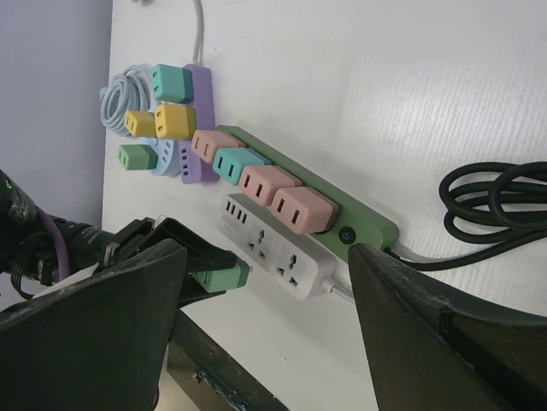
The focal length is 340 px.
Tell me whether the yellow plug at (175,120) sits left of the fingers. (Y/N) Y
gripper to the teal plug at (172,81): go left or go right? left
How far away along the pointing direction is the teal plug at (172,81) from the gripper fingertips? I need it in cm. ~29.8 cm
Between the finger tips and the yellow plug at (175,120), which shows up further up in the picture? the yellow plug at (175,120)
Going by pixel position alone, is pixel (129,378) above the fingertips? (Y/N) N
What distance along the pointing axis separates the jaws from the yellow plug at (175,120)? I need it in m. ~0.263 m
